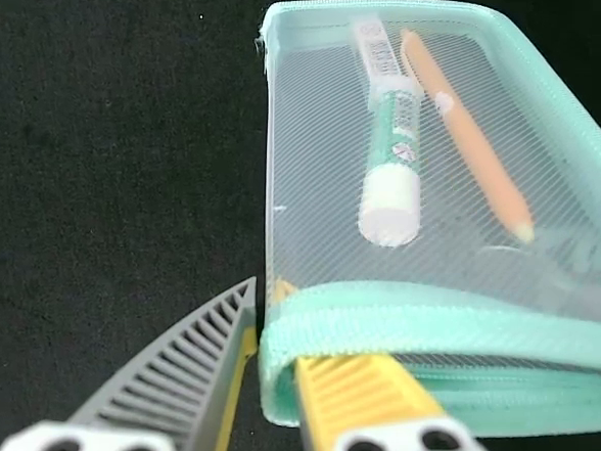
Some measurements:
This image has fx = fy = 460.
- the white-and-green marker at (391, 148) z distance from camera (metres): 0.170
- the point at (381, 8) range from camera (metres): 0.229
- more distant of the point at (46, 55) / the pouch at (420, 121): point at (46, 55)
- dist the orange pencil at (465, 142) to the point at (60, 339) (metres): 0.248
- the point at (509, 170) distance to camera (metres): 0.176
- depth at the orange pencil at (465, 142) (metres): 0.184
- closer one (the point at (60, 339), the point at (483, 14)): point at (483, 14)
